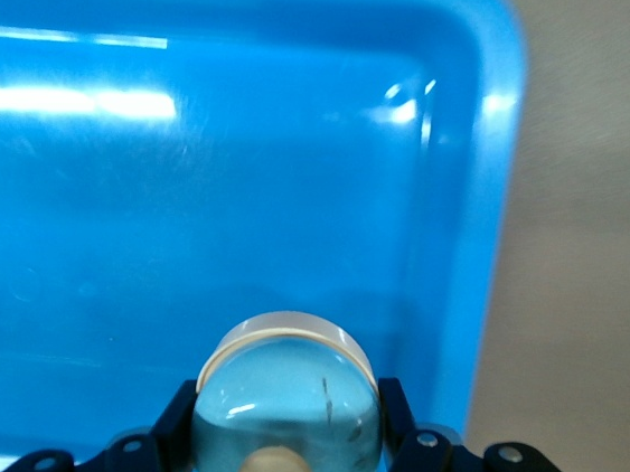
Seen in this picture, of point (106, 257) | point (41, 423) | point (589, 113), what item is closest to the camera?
point (589, 113)

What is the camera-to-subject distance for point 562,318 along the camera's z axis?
186 mm

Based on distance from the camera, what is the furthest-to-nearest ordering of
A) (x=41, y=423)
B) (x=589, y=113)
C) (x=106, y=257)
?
(x=41, y=423) → (x=106, y=257) → (x=589, y=113)

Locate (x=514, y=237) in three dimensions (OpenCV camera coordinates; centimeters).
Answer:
(8.3, 0.1, 18.0)

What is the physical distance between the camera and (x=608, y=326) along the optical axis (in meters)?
0.185

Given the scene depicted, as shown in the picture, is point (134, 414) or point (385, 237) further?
point (134, 414)

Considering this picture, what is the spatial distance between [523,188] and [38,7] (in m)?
0.196

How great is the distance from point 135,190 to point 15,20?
77mm

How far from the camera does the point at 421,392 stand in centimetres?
17.4

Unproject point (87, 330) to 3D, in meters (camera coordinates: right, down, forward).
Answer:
(-0.106, 0.044, 0.201)

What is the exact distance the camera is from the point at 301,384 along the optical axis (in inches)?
4.72

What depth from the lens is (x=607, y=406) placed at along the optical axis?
0.194 m

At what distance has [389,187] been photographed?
0.175 m

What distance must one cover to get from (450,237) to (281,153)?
74 millimetres

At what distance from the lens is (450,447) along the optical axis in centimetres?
10.8

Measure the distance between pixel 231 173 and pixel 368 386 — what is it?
100mm

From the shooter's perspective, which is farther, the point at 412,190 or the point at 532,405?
the point at 532,405

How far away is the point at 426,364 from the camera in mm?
170

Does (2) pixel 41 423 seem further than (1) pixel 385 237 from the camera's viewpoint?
Yes

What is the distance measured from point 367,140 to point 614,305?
0.421 ft

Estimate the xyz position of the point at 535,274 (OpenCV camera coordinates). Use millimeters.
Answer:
(94, 16, 183)

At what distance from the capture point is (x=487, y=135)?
0.142 meters

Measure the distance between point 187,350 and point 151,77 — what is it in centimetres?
11.9
